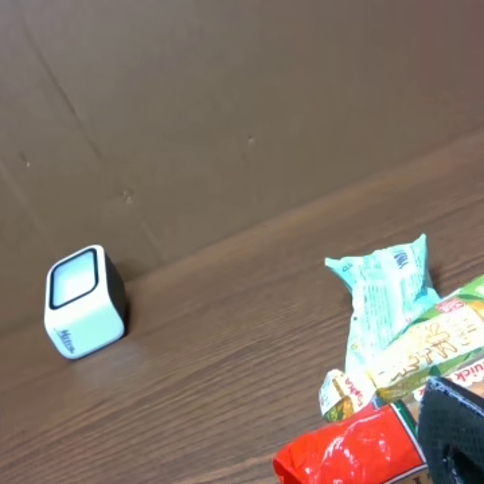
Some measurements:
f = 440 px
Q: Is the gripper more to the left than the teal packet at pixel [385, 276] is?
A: Yes.
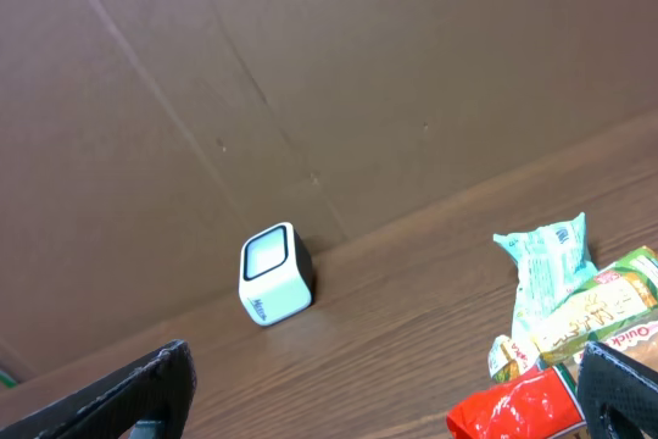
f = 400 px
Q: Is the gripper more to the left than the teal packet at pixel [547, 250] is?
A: Yes.
